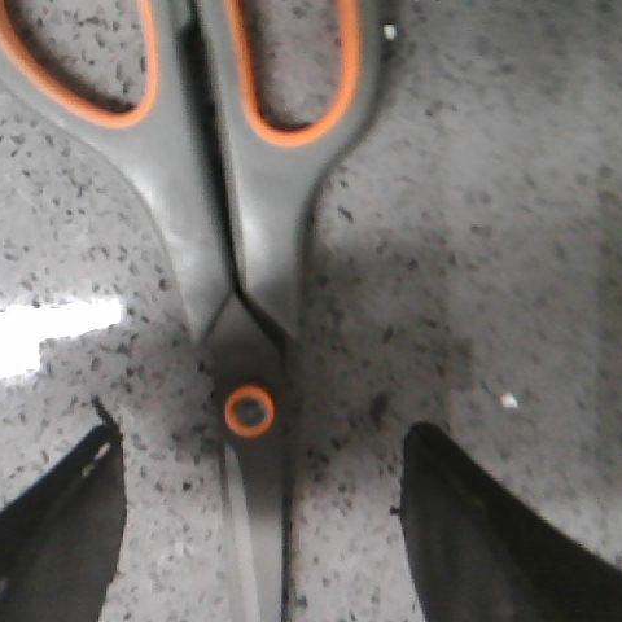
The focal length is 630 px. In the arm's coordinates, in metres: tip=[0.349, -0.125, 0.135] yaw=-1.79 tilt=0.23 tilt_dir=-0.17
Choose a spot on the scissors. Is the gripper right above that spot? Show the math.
Scissors: at (228, 213)
Going straight down, the gripper lands at: (272, 434)
Error right in the picture ≈ -0.008 m
Error up in the picture ≈ 0.047 m
Picture right, in the arm's axes = (cos(yaw), sin(yaw)) = (cos(-1.79), sin(-1.79)) = (-0.217, -0.976)
Picture up, in the arm's axes = (-sin(yaw), cos(yaw)) = (0.976, -0.217)
Move = error right × picture right + error up × picture up = -0.008 × (-0.217, -0.976) + 0.047 × (0.976, -0.217) = (0.048, -0.002) m
New position = tip + move = (0.349, -0.125) + (0.048, -0.002) = (0.397, -0.127) m
Distance to move = √(0.048² + (-0.002)²) = 0.048 m
Lined up (within 0.02 m)? 0.048 ≥ 0.02, so no
